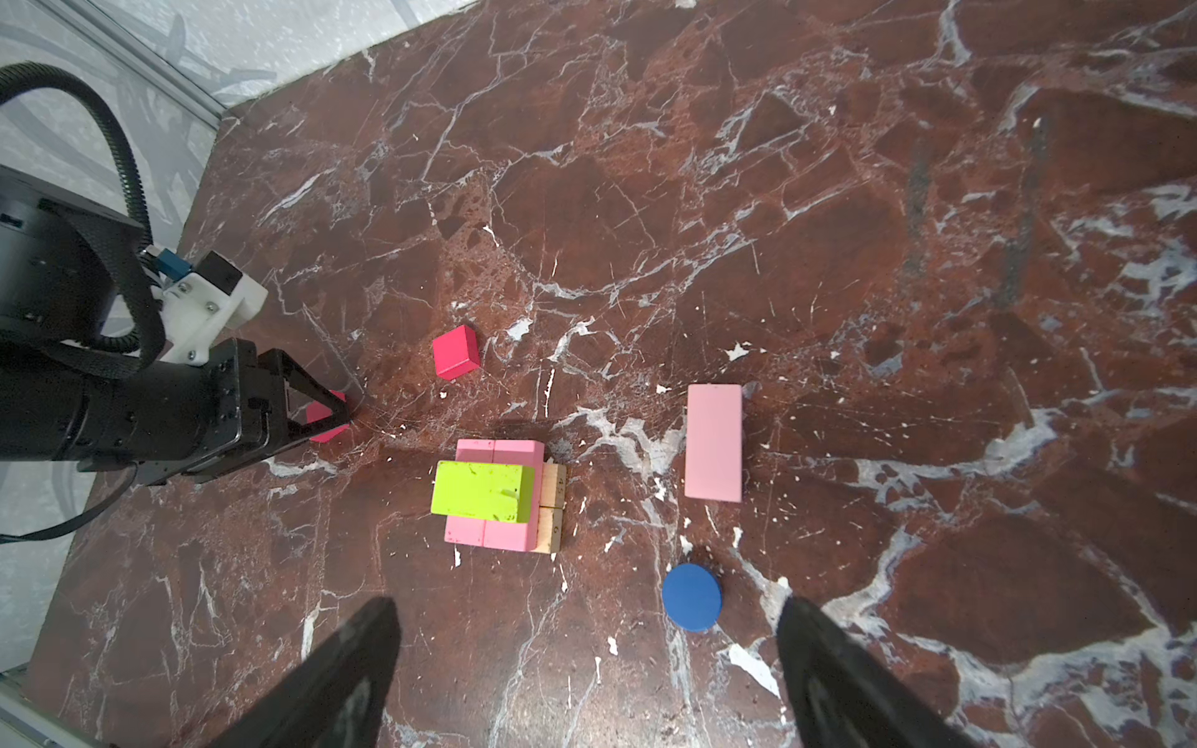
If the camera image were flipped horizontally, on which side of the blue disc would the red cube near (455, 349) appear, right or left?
Right

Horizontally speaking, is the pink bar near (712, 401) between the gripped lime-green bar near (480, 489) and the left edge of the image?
No

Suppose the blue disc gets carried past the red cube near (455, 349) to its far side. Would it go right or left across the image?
Left

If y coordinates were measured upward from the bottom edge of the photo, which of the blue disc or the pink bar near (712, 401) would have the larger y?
The pink bar

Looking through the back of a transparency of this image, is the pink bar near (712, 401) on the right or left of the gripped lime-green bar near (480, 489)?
Left

